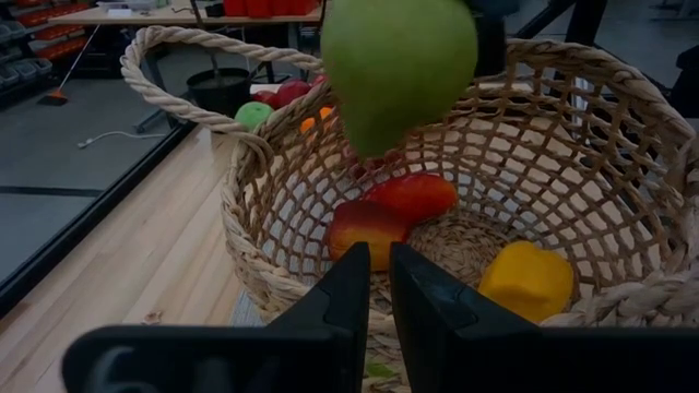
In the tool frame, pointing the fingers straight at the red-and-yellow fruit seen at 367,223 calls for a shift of 2 mm to the right and 68 mm down.
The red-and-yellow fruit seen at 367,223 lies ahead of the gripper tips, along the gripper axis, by 187 mm.
